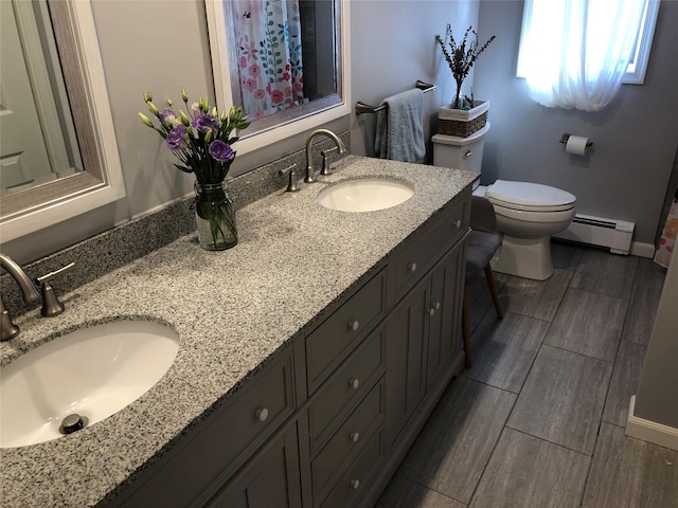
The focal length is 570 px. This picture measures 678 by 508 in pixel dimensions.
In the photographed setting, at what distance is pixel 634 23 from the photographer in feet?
9.08

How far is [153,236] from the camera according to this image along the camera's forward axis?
144 cm

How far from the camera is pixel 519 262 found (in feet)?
9.97

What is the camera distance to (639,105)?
9.70 ft

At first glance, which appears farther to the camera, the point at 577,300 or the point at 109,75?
the point at 577,300

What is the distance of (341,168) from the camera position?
2066mm

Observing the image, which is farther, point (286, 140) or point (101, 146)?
point (286, 140)

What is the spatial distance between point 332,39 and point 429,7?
87 centimetres

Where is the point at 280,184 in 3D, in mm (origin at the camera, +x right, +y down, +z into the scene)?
(-190, -224, 1852)

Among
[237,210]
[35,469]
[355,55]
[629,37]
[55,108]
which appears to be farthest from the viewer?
[629,37]

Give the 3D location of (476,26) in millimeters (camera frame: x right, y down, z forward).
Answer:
(772, -1280, 3230)

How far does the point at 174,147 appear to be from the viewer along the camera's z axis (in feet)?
4.14

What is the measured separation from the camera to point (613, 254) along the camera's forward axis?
3.24 meters

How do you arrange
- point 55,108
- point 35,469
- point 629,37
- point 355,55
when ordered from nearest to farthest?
1. point 35,469
2. point 55,108
3. point 355,55
4. point 629,37

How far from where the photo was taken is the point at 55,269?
4.02 feet

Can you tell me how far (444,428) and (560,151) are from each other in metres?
1.91

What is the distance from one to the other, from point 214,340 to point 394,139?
1.48 metres

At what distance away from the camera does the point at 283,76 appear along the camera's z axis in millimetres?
1795

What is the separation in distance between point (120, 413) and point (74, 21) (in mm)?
781

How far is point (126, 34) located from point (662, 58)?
103 inches

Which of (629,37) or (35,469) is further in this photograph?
(629,37)

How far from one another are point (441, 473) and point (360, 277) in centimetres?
90

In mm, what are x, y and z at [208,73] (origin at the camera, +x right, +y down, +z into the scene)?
(-345, -476, 1513)
